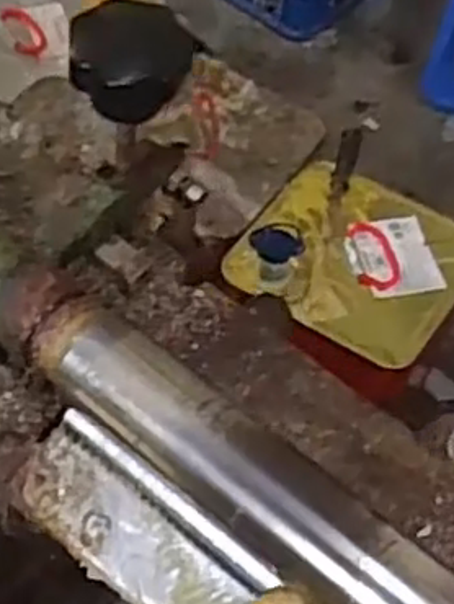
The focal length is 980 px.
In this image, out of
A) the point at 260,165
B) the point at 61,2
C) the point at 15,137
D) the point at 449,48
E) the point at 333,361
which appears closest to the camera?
the point at 15,137

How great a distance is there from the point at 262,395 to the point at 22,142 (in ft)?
0.527

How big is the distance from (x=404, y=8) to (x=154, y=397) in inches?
67.79

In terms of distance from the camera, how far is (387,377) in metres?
1.072

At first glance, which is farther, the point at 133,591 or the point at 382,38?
the point at 382,38

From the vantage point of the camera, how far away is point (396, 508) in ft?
1.189

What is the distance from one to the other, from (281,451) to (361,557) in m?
0.042

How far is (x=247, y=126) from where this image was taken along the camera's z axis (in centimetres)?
125.2

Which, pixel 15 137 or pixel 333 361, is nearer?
pixel 15 137

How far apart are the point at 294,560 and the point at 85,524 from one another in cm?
8.5

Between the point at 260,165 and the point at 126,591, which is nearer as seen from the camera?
the point at 126,591

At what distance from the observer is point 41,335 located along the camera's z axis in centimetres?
34.4

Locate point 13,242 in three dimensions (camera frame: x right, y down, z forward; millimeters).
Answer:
(-77, -22, 357)

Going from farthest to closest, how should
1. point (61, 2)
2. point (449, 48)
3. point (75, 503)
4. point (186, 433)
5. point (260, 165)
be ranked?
point (449, 48), point (61, 2), point (260, 165), point (75, 503), point (186, 433)

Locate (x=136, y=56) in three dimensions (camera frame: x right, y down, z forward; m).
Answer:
(-0.031, -0.083, 0.345)

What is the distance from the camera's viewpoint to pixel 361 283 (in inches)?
44.03

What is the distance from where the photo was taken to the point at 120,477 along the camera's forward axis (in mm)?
358

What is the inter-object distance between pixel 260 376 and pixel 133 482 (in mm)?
68

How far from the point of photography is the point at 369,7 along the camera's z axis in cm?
192.3

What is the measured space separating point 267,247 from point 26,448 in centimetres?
75.5

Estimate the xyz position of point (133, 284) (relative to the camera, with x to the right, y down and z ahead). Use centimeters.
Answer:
(-3.7, -0.7, 38.7)

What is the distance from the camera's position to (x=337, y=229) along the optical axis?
3.811 feet

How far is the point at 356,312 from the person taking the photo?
1.097 meters
